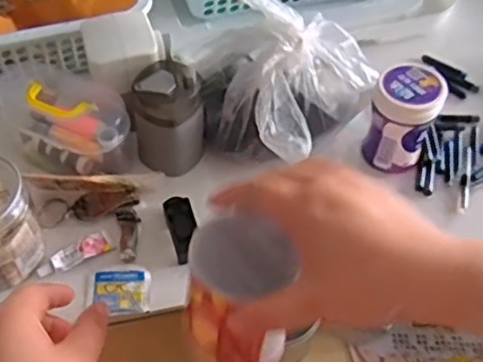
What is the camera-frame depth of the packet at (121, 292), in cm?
50.0
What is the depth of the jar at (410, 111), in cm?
53.4
